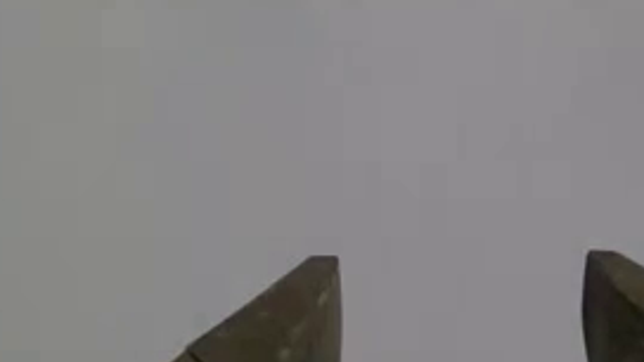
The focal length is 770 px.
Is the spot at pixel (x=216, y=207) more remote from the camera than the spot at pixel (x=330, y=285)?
Yes.
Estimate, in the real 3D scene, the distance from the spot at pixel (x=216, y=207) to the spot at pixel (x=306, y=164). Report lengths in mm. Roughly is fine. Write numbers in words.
Thirty-nine millimetres.
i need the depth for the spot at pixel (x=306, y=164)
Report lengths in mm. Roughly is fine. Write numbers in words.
Three hundred one millimetres.
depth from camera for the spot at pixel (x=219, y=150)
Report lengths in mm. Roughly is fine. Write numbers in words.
Three hundred one millimetres.
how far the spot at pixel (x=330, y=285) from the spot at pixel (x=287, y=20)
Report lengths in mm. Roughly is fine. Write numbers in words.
Two hundred fifty-eight millimetres.
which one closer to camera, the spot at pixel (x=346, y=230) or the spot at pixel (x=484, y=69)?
The spot at pixel (x=346, y=230).
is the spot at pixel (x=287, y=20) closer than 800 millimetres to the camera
Yes.
